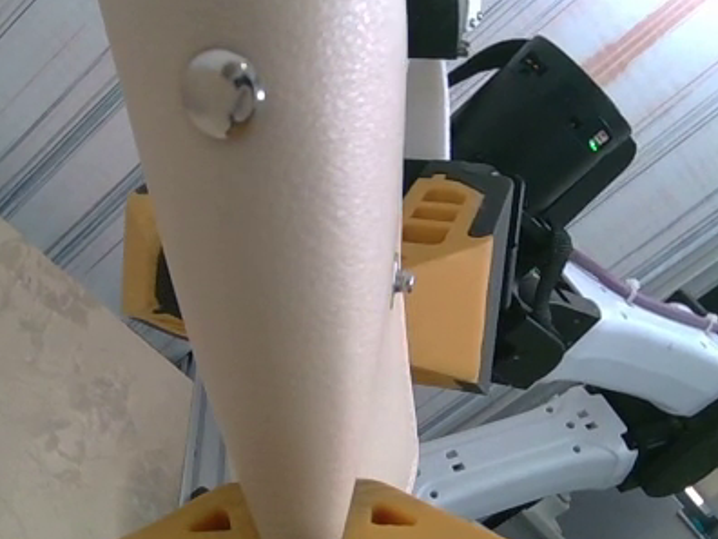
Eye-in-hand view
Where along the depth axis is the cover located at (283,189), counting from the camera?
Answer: The camera is 6.0 centimeters from the cover located at (283,189).
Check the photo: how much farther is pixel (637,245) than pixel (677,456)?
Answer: Approximately 29.0 centimeters.
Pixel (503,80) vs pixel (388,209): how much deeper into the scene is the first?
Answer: Approximately 22.1 centimeters.
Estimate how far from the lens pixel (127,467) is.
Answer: Looks like 53.8 centimeters.
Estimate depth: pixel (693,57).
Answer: I'd say 71.1 centimeters.
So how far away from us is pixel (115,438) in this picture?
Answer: Roughly 54.7 centimeters from the viewpoint.
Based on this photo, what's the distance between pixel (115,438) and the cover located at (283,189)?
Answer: ~54.0 centimeters
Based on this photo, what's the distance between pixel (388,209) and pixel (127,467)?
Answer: Looks like 52.8 centimeters.
